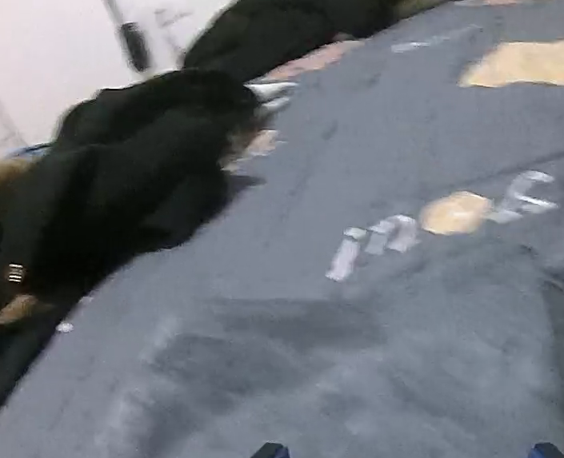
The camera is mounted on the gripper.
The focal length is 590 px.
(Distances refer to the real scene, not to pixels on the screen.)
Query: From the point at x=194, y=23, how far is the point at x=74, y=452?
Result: 1772 mm
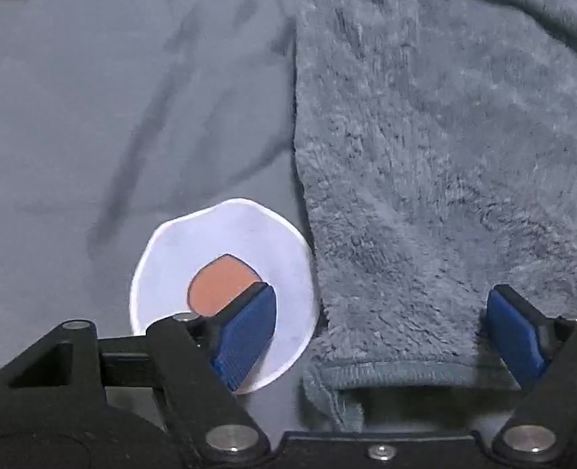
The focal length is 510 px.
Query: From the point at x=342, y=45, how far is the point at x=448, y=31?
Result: 71 mm
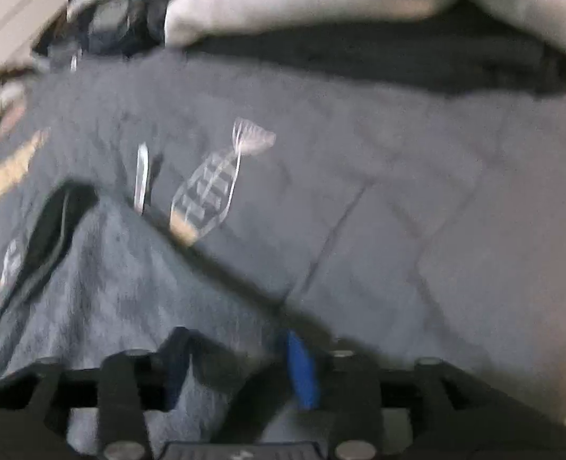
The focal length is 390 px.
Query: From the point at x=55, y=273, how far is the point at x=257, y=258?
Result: 187 mm
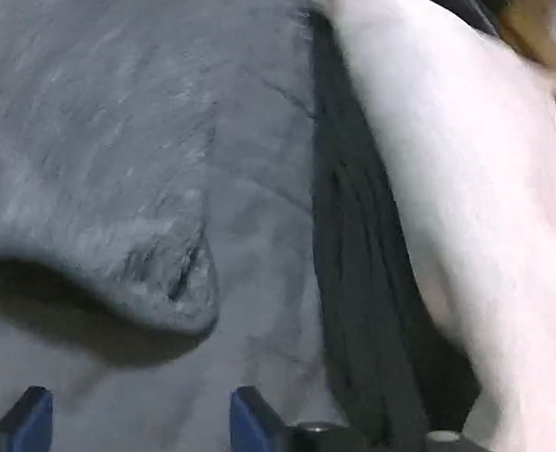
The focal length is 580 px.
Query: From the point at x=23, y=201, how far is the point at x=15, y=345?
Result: 75 mm
